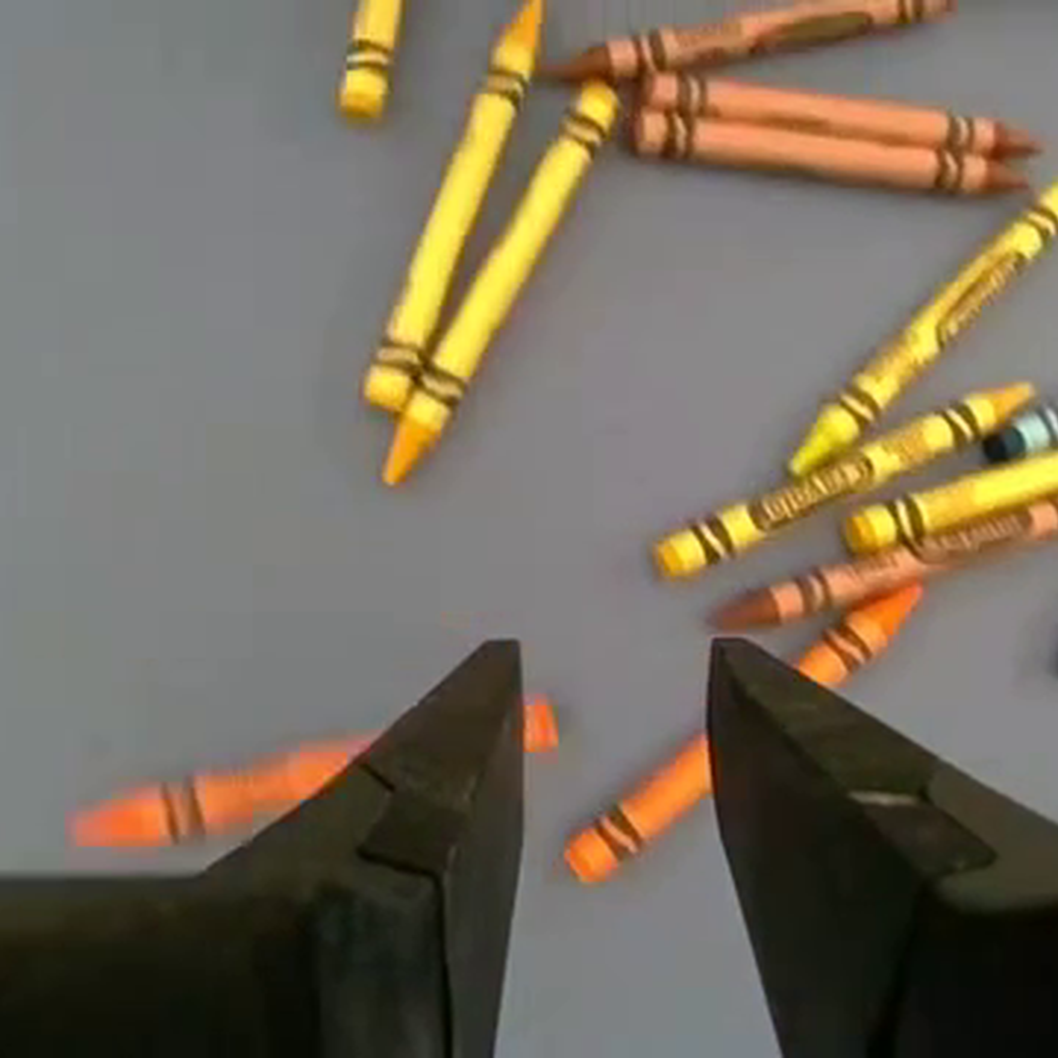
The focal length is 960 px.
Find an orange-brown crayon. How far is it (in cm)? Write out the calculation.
Location: (674, 136)
Endpoints: (634, 131), (1028, 183)
Apparent span = √((1028 − 634)² + (183 − 131)²) = 397 px
Physical span ≈ 8.9 cm
Depth = focal length × physical span / apparent span = 960 × 8.9 / 397 = 21.5 cm
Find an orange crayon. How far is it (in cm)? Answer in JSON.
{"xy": [656, 806], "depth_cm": 19.0}
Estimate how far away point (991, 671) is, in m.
0.207
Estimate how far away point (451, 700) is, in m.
0.085
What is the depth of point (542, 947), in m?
0.192
